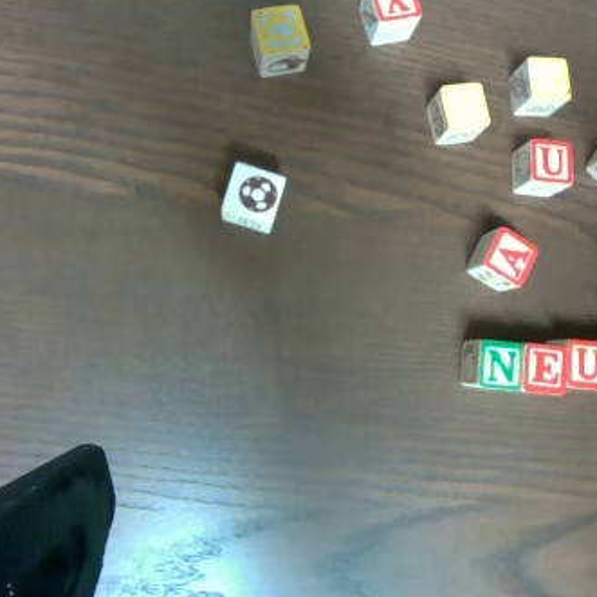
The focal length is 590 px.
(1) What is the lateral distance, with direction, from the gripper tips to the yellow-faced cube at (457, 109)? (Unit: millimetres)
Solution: right: 47 millimetres
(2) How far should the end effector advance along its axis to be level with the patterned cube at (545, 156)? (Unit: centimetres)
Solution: 31.2 centimetres
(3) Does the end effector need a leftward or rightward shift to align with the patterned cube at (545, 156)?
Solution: right
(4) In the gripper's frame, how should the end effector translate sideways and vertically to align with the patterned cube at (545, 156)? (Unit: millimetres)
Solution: right: 108 millimetres, down: 28 millimetres
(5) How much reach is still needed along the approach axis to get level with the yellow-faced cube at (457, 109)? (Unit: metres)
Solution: 0.313 metres
